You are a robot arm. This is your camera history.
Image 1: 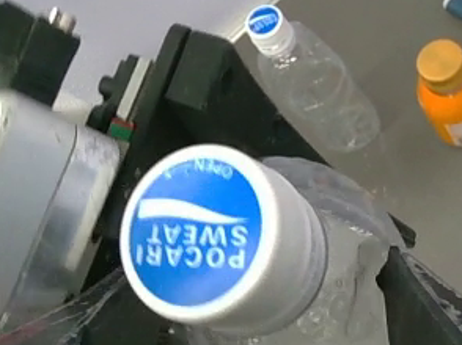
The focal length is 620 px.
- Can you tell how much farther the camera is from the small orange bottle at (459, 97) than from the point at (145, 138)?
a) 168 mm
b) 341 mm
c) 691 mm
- b
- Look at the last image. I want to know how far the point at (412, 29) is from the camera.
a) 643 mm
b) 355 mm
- a
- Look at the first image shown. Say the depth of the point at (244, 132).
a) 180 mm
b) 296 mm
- a
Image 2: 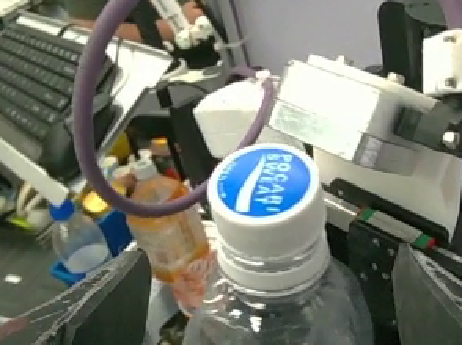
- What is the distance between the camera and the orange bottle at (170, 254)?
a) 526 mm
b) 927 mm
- b
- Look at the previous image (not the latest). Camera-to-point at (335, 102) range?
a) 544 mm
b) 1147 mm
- a
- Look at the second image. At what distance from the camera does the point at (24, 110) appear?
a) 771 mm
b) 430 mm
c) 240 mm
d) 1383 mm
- a
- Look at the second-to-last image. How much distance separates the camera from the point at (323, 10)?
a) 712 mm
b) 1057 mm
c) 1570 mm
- a
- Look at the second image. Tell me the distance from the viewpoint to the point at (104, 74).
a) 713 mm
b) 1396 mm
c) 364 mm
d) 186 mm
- a
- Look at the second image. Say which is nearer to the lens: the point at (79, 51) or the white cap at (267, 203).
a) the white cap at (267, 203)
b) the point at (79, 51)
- a
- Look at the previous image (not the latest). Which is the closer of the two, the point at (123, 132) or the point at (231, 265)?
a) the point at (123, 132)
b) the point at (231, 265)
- b
